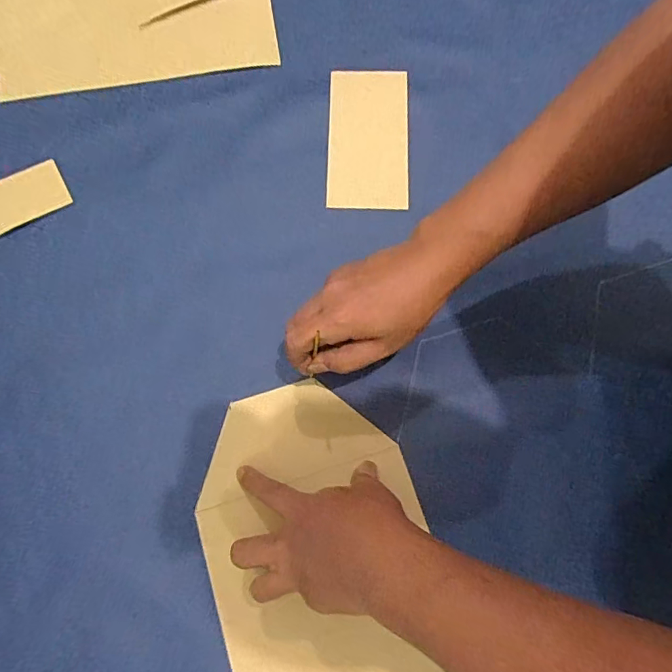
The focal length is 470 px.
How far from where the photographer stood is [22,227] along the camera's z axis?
1.536ft

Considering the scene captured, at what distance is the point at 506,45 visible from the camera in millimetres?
561

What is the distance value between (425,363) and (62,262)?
368 mm

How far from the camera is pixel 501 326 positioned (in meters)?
0.435

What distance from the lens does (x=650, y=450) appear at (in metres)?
0.407

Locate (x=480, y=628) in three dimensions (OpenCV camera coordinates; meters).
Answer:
(0.067, 0.135, 0.205)

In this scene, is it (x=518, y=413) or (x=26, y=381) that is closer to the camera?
(x=518, y=413)

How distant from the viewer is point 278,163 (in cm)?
48.6

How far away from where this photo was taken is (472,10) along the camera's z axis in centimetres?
57.1

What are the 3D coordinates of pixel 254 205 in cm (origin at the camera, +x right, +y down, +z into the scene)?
(-8.0, -12.7, 47.3)

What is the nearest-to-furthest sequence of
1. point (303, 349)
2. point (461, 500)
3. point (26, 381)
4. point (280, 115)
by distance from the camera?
point (303, 349)
point (461, 500)
point (26, 381)
point (280, 115)

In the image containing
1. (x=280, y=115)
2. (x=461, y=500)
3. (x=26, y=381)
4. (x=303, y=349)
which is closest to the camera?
(x=303, y=349)

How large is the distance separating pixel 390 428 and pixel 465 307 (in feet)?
0.440

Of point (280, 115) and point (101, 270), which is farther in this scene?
point (280, 115)

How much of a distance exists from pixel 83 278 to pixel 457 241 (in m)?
0.360

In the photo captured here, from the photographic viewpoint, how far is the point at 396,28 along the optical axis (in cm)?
54.6

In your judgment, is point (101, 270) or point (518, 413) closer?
point (518, 413)

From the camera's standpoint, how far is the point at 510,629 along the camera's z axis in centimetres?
19.8

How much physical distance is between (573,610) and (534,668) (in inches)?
1.29

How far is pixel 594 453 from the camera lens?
0.405 metres

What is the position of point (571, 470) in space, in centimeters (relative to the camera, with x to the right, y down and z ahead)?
(20.7, 11.9, 40.1)

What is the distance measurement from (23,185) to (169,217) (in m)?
0.150
